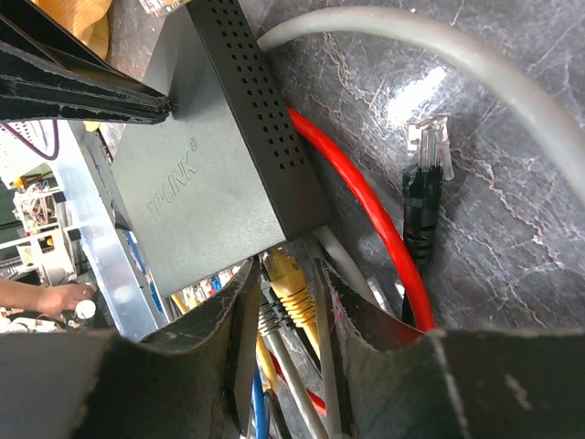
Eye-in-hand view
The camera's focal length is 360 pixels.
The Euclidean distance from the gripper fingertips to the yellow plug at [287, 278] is 0.6 cm.
